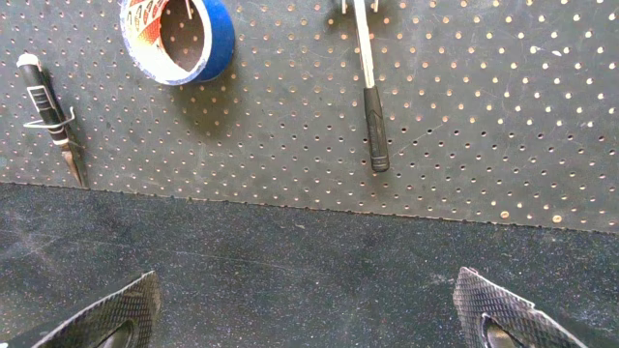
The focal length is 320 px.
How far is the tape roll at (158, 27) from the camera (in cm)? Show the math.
True size ≈ 9.7 cm
Edge pixels: (125, 42), (234, 42)
Size in the image = 234 − 125 = 109 px
Distance from the camera = focal length × true size ÷ size in the image = 320 × 9.7 ÷ 109 = 28.5 cm
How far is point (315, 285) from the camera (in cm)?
28.6
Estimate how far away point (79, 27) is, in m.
0.346
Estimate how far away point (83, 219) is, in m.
0.384
